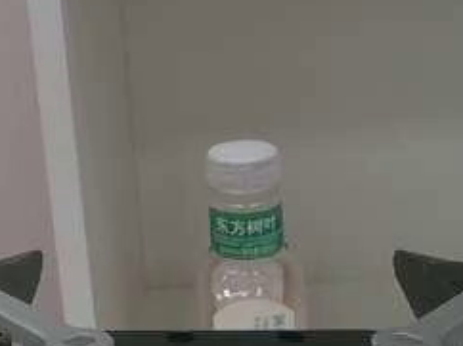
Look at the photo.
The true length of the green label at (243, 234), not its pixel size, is 0.040 meters.
